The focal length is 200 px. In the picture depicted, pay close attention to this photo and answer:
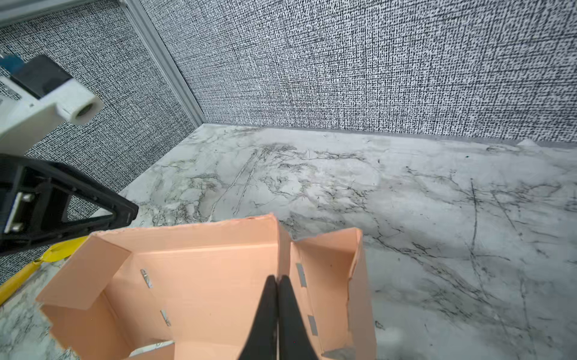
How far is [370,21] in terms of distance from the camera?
1.044 feet

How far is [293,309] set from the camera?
0.237ft

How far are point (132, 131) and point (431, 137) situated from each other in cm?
75.3

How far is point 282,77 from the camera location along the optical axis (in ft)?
1.533

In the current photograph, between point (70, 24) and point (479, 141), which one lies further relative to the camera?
point (70, 24)

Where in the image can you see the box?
(203, 280)

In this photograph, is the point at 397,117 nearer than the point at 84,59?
Yes

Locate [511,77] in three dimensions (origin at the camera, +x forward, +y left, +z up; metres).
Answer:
(0.261, -0.298, 0.118)

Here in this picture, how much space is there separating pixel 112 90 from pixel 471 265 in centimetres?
80.7

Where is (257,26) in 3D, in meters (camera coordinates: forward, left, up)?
(0.423, 0.050, 0.291)

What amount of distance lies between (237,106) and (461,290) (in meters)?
0.603

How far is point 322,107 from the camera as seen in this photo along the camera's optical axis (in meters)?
0.456

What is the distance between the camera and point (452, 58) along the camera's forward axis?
0.929 ft

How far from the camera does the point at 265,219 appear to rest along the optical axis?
113 mm

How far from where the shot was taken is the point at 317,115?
1.568ft

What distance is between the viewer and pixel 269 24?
1.337 ft

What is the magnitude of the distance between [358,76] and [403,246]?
0.931ft

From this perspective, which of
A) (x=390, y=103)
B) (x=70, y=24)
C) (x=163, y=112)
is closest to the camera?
(x=390, y=103)
